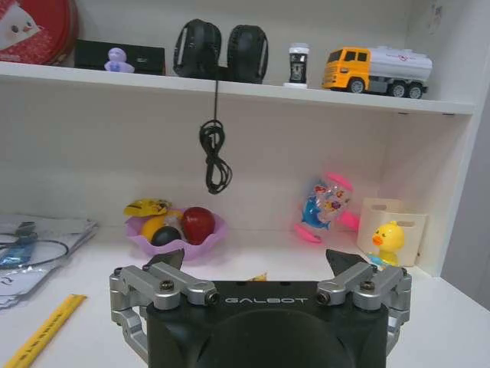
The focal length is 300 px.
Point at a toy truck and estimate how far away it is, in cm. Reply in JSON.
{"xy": [377, 70], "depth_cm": 56.2}
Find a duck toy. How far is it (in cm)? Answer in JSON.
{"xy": [390, 242], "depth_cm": 53.8}
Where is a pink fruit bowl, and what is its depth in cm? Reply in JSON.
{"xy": [177, 227], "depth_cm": 65.1}
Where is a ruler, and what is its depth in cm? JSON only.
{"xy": [45, 332], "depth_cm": 38.0}
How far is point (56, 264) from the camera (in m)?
0.527
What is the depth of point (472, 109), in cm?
52.7
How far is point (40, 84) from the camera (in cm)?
62.7
